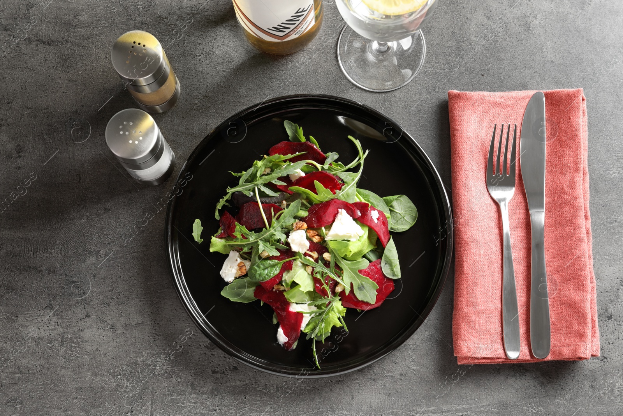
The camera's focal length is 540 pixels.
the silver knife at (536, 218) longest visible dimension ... 22.4 centimeters.
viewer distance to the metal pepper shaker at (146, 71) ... 42.8 centimeters.
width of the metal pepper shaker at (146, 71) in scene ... 3.8 centimeters.
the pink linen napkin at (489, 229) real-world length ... 22.9 centimeters.
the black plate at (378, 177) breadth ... 23.9 centimeters.
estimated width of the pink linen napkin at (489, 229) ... 11.5 centimeters.
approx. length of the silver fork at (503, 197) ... 19.6 centimeters.
